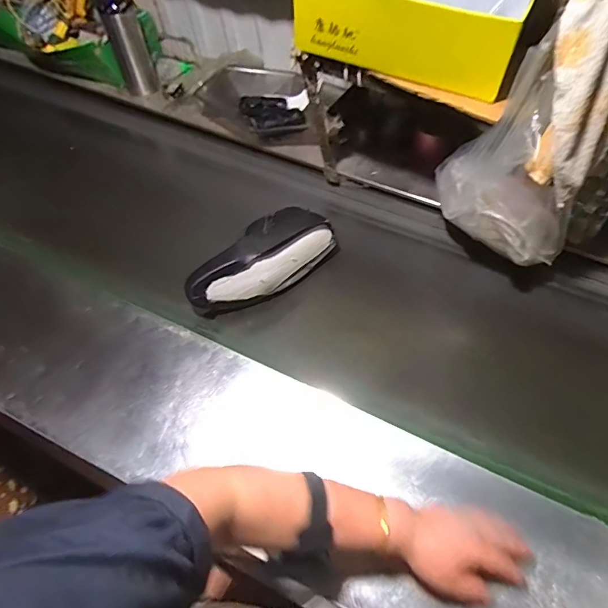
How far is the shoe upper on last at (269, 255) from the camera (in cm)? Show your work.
Edges: (196, 313), (322, 215)
Real size: about 28.5 cm
Size in the image = sqrt((322 - 196)^2 + (313 - 215)^2) = 160 px
Focal length: about 440 px
Distance from the camera = focal length * real size / size in the image = 440 * 28.5 / 160 = 78.4 cm
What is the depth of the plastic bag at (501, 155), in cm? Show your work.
Edges: (543, 38), (549, 263)
Real size: about 34.6 cm
Size in the image = sqrt((549 - 543)^2 + (263 - 38)^2) = 225 px
Distance from the camera = focal length * real size / size in the image = 440 * 34.6 / 225 = 67.7 cm
